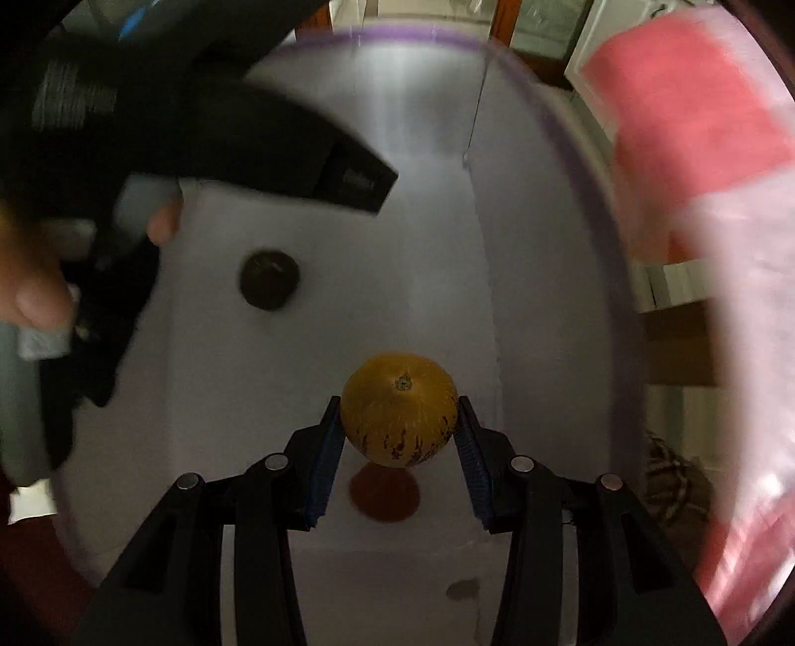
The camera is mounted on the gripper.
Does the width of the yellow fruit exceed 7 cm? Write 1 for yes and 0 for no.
0

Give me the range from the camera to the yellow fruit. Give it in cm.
9.6 cm

